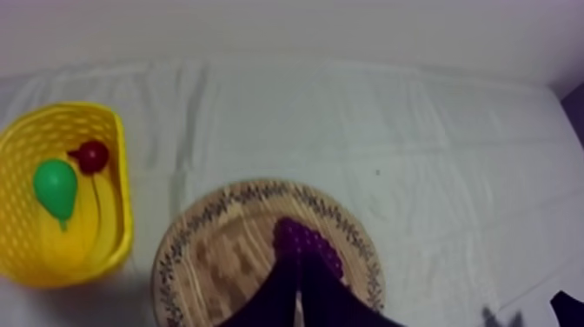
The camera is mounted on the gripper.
Prompt: Which one's nearer, the cloth @ <418, 130> or the wooden board @ <218, 262>? Answer in a sentence.
Response: Between the wooden board @ <218, 262> and the cloth @ <418, 130>, the nearer to the camera turns out to be the wooden board.

Prompt: Length of the straight line joining point <187, 62> and the wooden board @ <218, 262>? Answer in a sentence.
Response: Measured point to point, point <187, 62> and the wooden board @ <218, 262> are 375 millimeters apart.

Prompt: Work out how far the cloth @ <418, 130> is from point <395, 269>. Answer in a sentence.
Response: Taking depth into account, the cloth @ <418, 130> and point <395, 269> are 295 millimeters apart.

Prompt: Tell me the depth offset from point <171, 126> to point <443, 171>. Answer in a sentence.
Response: Compared with point <171, 126>, point <443, 171> is farther from the lens by 90 millimeters.

